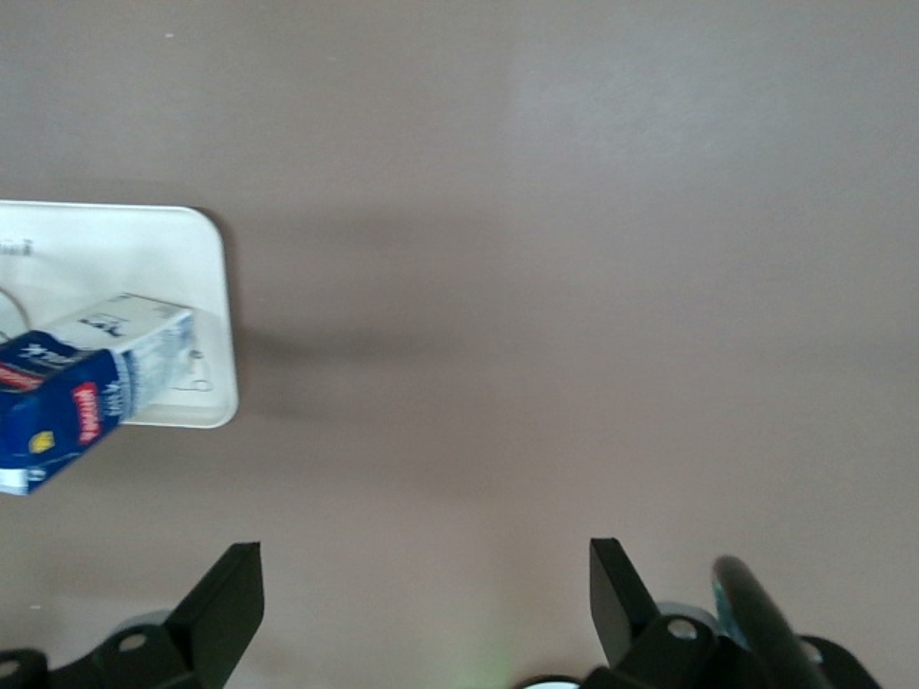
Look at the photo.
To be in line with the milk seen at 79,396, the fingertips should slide 0.260m to the left.
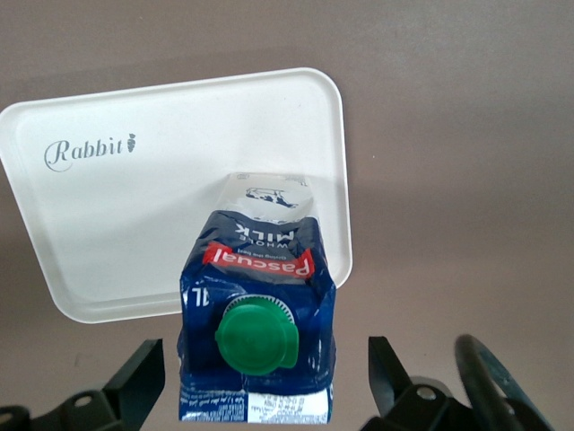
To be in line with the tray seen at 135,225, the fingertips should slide 0.136m to the left.
